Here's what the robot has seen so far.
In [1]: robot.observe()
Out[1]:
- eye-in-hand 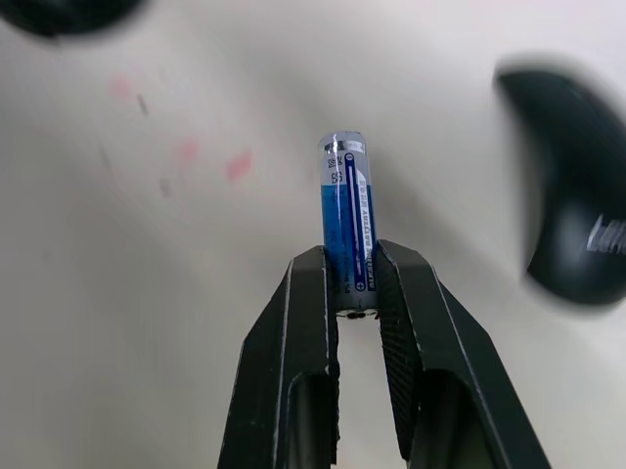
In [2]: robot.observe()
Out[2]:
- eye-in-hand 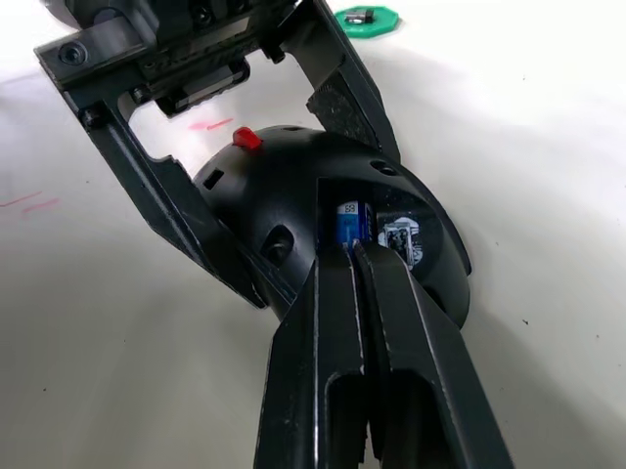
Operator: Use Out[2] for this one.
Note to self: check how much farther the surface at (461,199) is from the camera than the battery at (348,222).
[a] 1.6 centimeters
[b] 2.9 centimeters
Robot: b
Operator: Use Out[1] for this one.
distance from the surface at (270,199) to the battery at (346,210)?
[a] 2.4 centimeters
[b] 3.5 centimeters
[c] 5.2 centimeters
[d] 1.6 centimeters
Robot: c
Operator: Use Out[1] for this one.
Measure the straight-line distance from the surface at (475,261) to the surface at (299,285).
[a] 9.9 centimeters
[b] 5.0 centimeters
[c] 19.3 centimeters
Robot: a
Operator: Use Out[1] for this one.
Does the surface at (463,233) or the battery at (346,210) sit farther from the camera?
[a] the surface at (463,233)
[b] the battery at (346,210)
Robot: a
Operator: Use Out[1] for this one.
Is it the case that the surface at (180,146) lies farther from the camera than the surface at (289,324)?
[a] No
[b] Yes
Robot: b
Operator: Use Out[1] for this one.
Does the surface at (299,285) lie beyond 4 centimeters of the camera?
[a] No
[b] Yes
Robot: b
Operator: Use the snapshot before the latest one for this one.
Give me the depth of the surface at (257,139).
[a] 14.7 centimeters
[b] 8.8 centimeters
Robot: a
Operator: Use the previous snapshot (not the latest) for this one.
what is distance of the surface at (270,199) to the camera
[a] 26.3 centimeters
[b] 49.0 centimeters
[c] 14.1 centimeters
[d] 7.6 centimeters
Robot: c
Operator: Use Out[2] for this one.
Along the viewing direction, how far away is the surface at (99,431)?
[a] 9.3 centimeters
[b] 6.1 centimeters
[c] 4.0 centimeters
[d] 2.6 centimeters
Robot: a
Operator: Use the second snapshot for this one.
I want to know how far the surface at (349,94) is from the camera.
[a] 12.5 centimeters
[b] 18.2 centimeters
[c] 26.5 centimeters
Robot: a
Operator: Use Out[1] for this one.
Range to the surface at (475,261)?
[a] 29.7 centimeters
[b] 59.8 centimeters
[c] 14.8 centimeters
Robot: c
